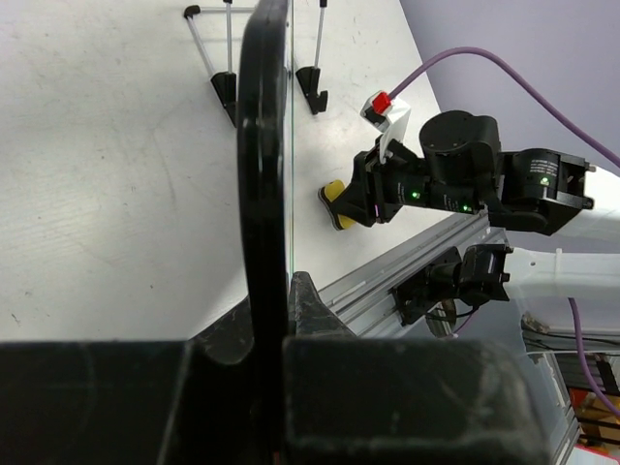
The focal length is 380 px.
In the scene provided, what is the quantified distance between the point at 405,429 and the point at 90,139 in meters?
0.457

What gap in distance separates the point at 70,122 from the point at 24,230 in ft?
0.397

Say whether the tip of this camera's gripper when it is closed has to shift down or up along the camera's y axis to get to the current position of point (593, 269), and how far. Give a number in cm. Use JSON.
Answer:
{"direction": "down", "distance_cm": 2.6}

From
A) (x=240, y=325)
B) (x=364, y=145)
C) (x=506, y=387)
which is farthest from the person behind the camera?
(x=364, y=145)

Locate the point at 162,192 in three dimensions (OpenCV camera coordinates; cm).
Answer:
(-16.2, -5.1, 43.8)

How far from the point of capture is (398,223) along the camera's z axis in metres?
0.663

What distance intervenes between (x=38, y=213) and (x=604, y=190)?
0.553 metres

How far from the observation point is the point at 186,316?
430 mm

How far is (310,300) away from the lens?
108 mm

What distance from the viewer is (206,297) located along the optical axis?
0.447 m

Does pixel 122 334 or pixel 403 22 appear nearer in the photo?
pixel 122 334

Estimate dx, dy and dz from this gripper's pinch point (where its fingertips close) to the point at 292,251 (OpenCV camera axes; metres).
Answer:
(-0.009, 0.004, 0.373)

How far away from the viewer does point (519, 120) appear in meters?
0.740

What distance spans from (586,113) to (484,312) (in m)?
0.405

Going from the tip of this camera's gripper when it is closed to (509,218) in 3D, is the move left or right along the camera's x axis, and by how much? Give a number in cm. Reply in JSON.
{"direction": "right", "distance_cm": 21.8}

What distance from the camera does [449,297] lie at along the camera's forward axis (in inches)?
24.98

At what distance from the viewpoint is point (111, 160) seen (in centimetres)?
41.2

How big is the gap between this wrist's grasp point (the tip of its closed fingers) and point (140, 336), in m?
0.312

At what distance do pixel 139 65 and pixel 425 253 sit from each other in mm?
538

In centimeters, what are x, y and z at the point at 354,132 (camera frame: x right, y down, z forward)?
(8.6, -17.5, 63.8)

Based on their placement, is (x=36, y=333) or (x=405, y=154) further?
(x=405, y=154)

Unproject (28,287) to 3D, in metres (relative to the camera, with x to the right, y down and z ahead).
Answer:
(-0.256, 0.048, 0.351)

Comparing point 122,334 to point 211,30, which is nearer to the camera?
point 122,334

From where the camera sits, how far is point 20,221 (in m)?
0.356

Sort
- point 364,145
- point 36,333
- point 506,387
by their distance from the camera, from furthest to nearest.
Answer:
point 364,145, point 36,333, point 506,387

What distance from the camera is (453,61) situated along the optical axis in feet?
2.588

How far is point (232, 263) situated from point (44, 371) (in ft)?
1.459
